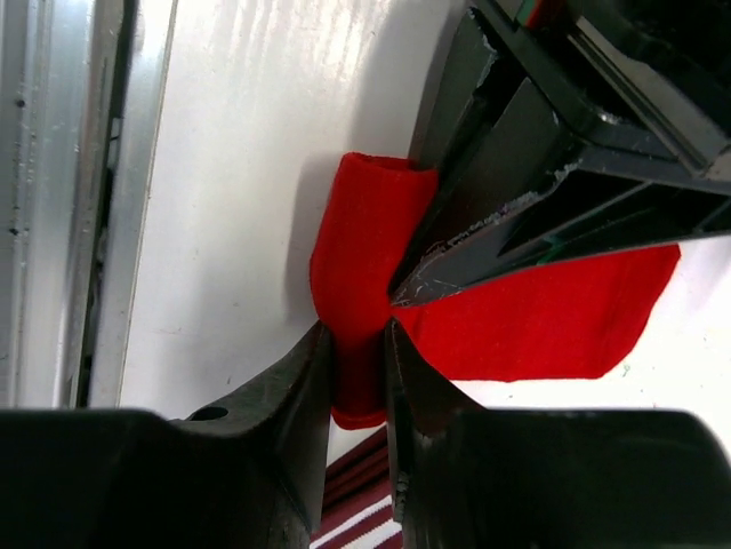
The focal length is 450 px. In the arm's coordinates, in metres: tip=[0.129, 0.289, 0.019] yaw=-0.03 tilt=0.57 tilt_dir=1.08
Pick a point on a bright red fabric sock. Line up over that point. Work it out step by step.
Bright red fabric sock: at (569, 319)
Going straight down, the gripper lands at: (358, 328)
Error right in the image ~ 0.092 m
Error up in the image ~ -0.015 m
Image right, in the arm's axes = (cos(yaw), sin(yaw)) = (cos(-0.03), sin(-0.03)) = (1.000, -0.030)
Image up, in the arm's axes = (-sin(yaw), cos(yaw)) = (0.030, 1.000)
Move = error right * image right + error up * image up = 0.092 * (1.000, -0.030) + (-0.015) * (0.030, 1.000) = (0.092, -0.018) m
New position = tip + move = (0.129, 0.289) + (0.092, -0.018) = (0.221, 0.271) m
Distance to move = sqrt(0.092**2 + (-0.018)**2) = 0.094 m
Lined up to begin with (within 0.02 m)? 0.094 >= 0.02, so no
